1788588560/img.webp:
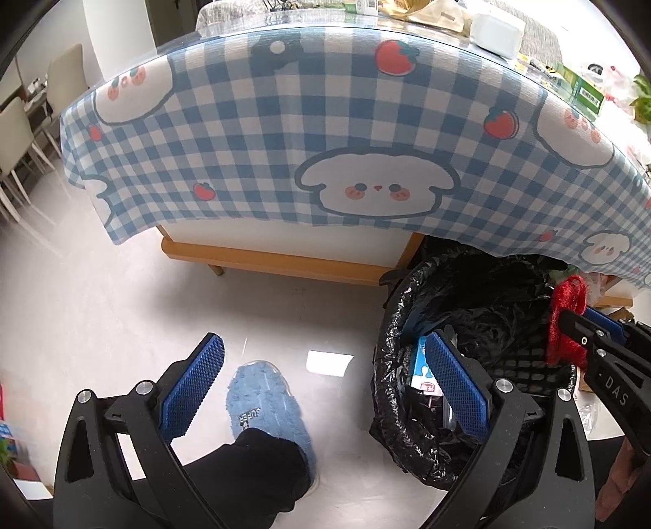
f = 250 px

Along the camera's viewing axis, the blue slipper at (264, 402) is 38.0 centimetres out.
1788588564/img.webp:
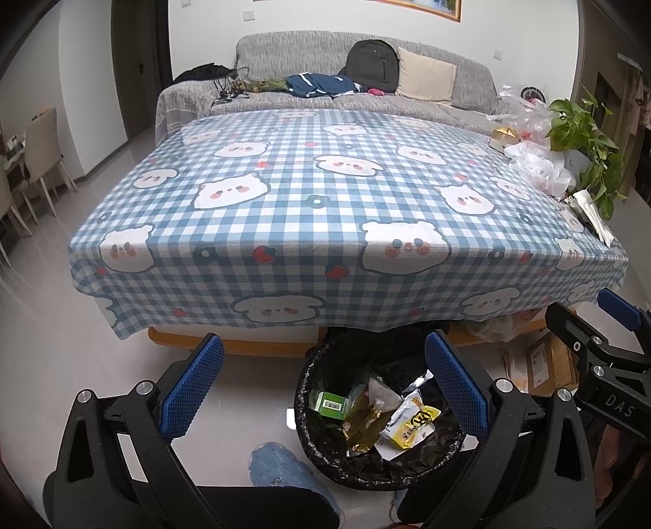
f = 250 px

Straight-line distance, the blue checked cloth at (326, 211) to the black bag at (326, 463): 32.1 centimetres.
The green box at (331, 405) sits 43.3 centimetres from the camera.
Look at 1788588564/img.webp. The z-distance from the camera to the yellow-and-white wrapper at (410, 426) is 35.5 centimetres.
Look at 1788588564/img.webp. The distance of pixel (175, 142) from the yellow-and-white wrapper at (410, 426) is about 78.3 centimetres.
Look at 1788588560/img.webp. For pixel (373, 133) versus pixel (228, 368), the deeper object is pixel (228, 368).
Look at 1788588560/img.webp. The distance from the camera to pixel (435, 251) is 25.8 centimetres.
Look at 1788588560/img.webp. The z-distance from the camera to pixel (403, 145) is 14.8 centimetres.
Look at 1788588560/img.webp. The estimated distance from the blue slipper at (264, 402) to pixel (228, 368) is 11.4 centimetres.
